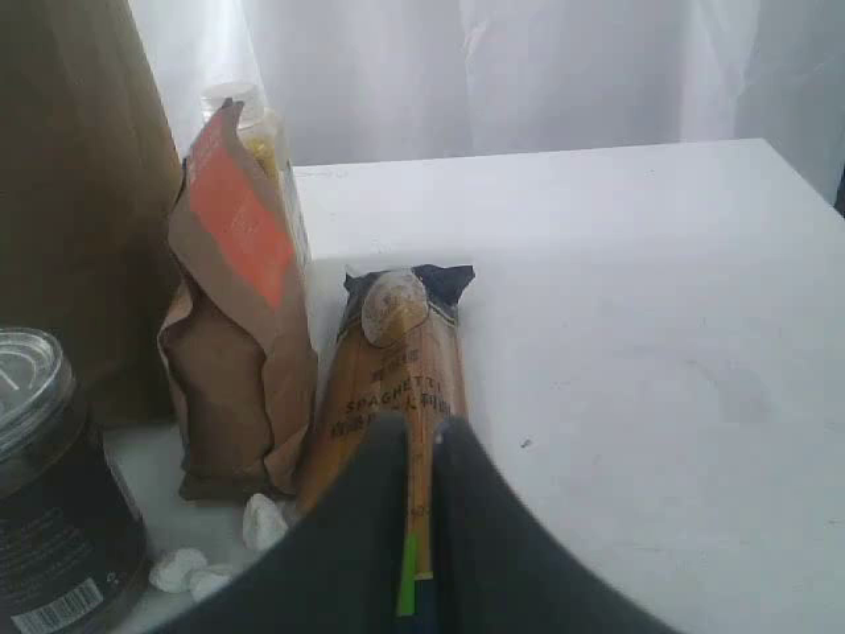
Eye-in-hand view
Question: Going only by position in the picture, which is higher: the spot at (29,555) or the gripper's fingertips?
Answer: the gripper's fingertips

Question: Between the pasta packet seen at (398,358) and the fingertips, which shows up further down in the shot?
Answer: the fingertips

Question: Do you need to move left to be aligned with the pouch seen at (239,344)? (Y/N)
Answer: Y

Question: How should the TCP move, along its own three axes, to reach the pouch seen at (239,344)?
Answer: left by 78 mm / down by 52 mm / forward by 161 mm

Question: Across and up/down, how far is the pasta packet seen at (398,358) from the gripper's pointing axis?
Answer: left by 10 mm / down by 95 mm

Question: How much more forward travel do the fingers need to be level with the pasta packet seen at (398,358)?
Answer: ~232 mm

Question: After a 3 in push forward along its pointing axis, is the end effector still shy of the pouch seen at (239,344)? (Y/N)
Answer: Y

